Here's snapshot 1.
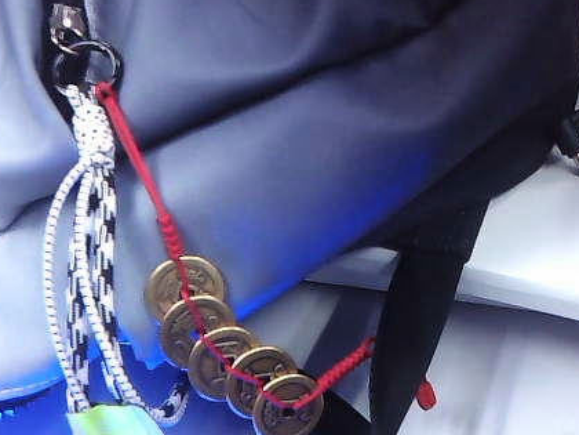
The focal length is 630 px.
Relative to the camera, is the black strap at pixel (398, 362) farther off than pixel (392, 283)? no
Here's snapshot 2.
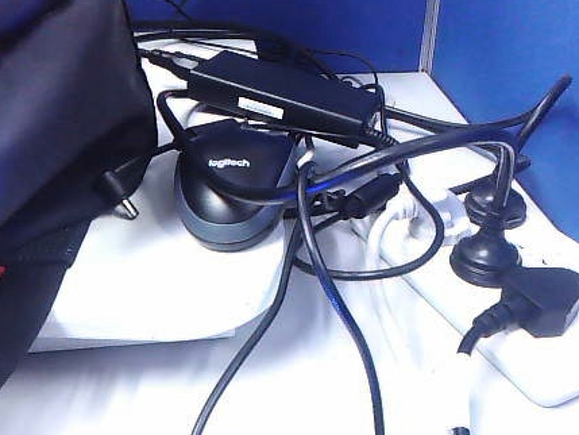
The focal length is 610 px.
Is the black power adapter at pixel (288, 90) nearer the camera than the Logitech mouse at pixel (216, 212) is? no
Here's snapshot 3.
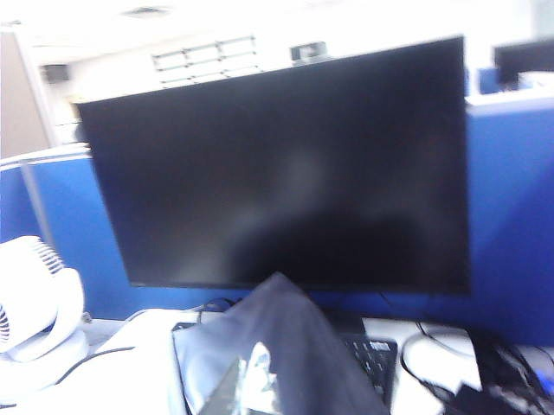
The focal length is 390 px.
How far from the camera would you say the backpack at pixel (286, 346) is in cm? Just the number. 48.1
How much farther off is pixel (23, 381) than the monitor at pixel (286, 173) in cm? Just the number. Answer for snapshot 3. 16.3
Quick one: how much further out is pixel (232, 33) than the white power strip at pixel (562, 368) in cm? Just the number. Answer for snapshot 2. 33.4
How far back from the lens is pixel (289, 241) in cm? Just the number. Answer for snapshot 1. 21.0
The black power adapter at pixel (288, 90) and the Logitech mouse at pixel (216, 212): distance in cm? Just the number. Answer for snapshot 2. 14.6
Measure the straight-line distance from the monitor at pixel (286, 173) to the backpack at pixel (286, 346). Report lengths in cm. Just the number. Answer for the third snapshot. 25.9
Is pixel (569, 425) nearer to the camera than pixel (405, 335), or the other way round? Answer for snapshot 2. pixel (569, 425)
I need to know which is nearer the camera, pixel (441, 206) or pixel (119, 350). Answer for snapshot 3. pixel (441, 206)
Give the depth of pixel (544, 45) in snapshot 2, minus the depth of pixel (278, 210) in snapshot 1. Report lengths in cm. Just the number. 23.9
